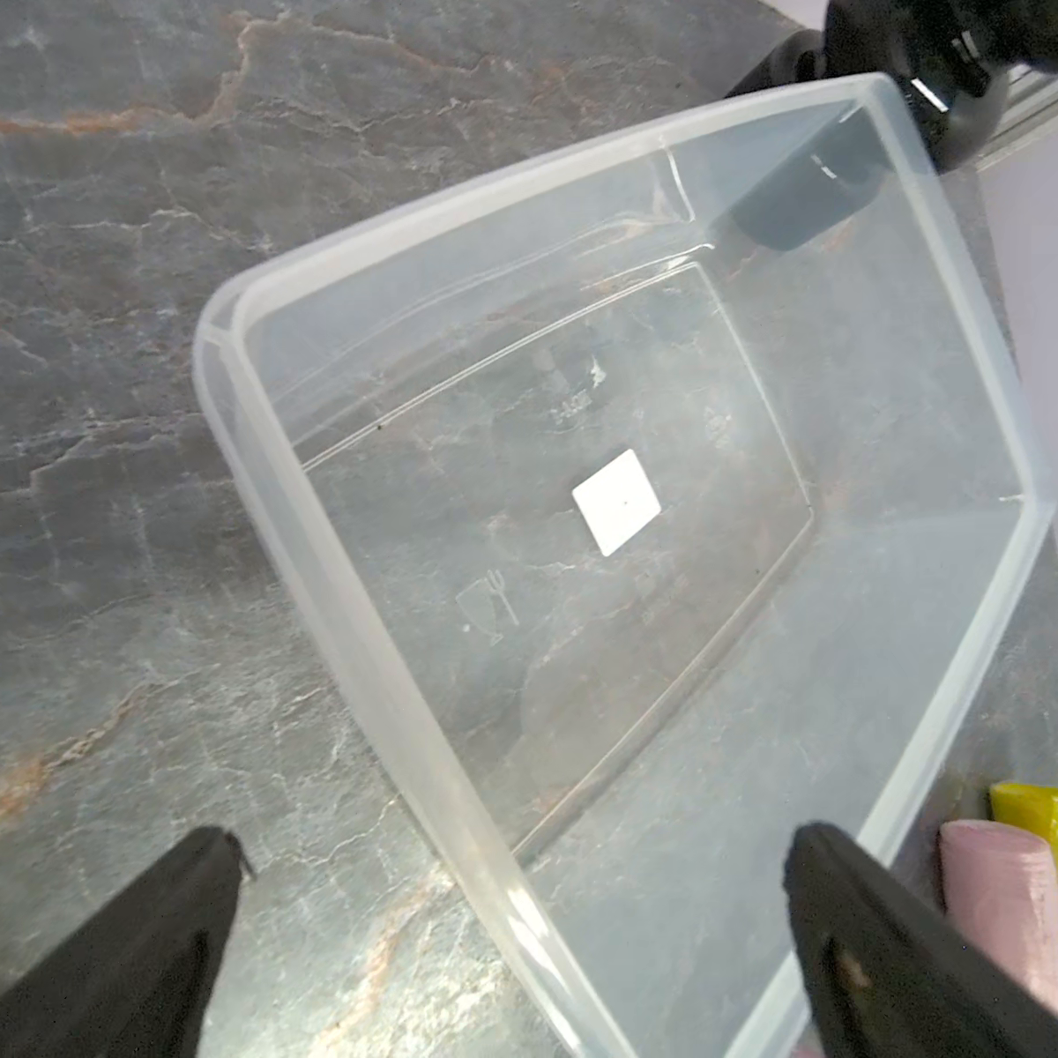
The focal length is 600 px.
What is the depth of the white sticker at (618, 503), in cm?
25.0
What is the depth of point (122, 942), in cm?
7.1
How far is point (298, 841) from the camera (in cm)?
17.9
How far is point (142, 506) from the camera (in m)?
0.172
